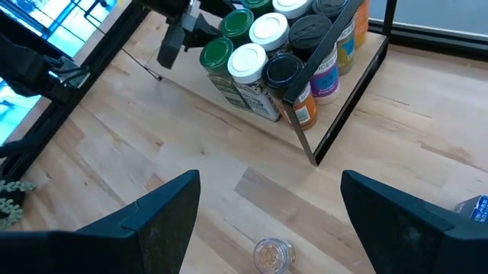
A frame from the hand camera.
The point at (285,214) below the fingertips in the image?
yes
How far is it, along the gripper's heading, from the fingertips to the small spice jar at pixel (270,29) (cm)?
approx. 20.1 centimetres
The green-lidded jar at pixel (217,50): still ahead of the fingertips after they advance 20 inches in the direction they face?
no
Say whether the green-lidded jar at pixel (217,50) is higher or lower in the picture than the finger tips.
higher
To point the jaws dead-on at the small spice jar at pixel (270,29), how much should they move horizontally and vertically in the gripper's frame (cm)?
1.3 centimetres right; 7.3 centimetres up
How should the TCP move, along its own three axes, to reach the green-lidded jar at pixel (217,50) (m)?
0.048 metres left; 0.051 metres up; 0.213 metres forward
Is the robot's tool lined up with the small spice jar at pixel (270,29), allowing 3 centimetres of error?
no
